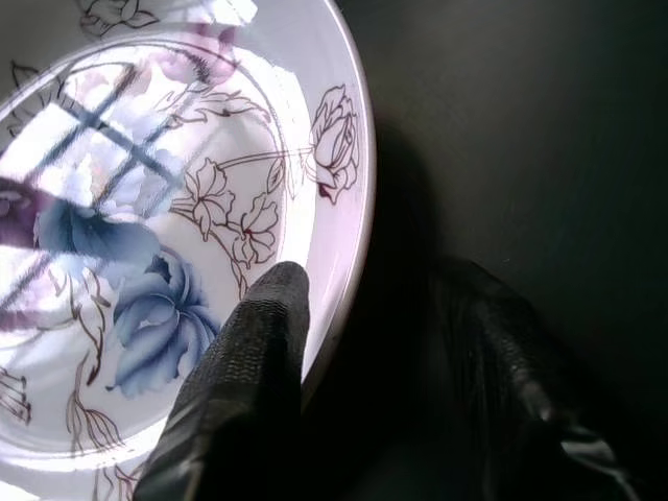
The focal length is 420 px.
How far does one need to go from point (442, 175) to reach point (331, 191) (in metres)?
0.033

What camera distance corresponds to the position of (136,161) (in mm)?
157

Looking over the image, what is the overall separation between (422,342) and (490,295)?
3.3 centimetres

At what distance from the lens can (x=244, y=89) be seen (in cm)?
15.1

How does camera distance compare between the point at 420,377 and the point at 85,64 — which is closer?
the point at 420,377

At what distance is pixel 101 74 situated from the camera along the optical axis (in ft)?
0.555

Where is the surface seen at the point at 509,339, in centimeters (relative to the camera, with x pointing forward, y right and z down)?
(6.7, 2.8, 1.5)

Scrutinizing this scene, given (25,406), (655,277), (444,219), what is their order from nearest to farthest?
(655,277)
(444,219)
(25,406)

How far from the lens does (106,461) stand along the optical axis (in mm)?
128

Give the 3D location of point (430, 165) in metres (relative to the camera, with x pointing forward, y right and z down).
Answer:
(0.125, 0.029, -0.024)

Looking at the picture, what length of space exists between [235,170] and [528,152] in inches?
3.64

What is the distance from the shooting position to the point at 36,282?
0.157 m

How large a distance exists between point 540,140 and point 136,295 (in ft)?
0.438

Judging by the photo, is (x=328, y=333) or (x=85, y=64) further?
(x=85, y=64)

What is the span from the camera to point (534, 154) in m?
0.116

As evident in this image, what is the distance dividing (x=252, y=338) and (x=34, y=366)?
12.1cm

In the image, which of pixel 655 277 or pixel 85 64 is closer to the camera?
pixel 655 277

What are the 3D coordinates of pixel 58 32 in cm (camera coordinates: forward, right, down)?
(17.1, -11.1, -8.6)

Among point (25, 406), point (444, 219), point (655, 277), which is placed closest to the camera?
point (655, 277)

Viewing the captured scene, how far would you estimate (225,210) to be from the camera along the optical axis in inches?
5.63

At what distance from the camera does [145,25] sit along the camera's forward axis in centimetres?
16.5

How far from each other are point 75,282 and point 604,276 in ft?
0.537

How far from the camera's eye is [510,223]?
11.2cm
